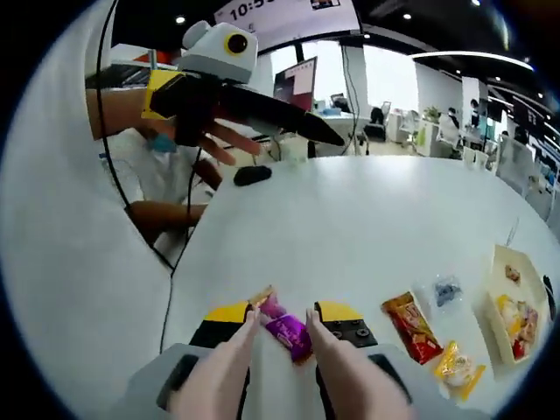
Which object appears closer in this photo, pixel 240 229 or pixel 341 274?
pixel 341 274

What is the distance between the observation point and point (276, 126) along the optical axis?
0.17m

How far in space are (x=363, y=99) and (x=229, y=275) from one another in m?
5.10

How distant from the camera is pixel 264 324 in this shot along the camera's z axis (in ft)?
0.52

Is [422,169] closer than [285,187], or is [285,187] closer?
[285,187]

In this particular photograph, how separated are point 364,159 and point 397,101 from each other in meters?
5.07

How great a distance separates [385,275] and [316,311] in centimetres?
14.1

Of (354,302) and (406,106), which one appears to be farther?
(406,106)

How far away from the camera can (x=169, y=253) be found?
13.64 inches

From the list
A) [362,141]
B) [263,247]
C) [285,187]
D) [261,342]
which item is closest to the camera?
[261,342]

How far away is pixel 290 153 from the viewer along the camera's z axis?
0.45 m

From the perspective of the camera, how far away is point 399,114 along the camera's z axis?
10.419ft

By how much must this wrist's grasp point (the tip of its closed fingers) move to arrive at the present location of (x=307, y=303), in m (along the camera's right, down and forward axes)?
(0.014, 0.036, 0.053)

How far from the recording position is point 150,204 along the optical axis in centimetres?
36.5

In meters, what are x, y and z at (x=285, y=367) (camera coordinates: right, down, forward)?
(0.002, 0.134, 0.126)

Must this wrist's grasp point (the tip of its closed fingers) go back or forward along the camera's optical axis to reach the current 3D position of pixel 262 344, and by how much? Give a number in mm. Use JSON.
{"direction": "forward", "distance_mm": 19}

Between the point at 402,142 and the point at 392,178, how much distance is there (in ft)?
14.09

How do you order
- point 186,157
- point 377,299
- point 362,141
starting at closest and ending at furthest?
point 377,299, point 186,157, point 362,141

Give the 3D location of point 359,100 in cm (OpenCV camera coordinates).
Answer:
(191.2, -296.9, 373.4)

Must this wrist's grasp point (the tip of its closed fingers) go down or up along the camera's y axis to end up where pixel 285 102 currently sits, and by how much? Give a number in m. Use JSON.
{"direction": "up", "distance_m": 0.169}

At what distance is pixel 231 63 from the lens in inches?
5.22

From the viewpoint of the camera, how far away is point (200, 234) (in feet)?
0.98

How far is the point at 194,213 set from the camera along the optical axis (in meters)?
0.40

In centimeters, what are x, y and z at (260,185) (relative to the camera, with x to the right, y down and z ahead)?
(-5.6, -7.7, 43.5)

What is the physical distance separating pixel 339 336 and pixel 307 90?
0.68 metres

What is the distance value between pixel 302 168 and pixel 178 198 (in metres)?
0.48

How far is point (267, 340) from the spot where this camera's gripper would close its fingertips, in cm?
7.3
